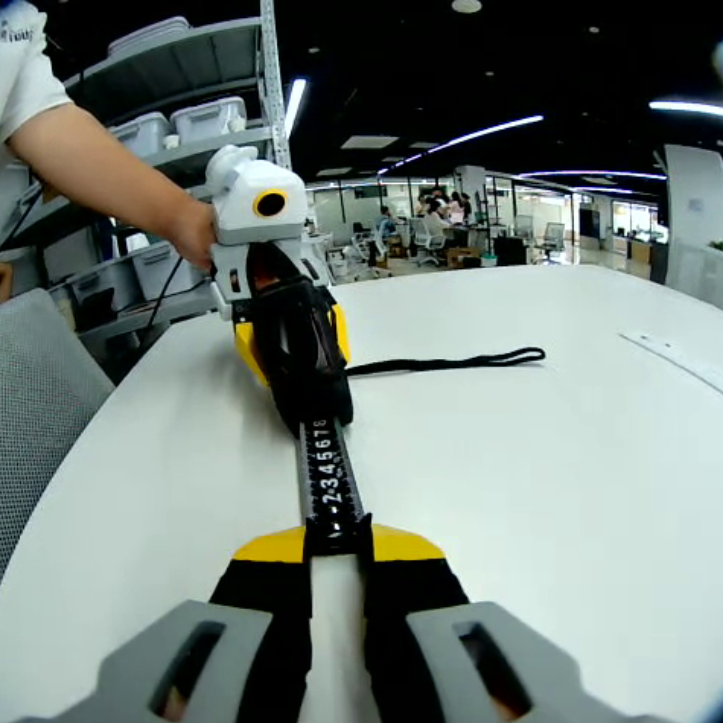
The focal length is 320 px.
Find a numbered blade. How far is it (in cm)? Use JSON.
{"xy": [331, 501], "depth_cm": 12.8}
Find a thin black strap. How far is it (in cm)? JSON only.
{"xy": [521, 356], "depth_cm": 25.3}
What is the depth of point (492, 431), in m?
0.175
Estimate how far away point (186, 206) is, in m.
0.261
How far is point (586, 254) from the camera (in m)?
4.076
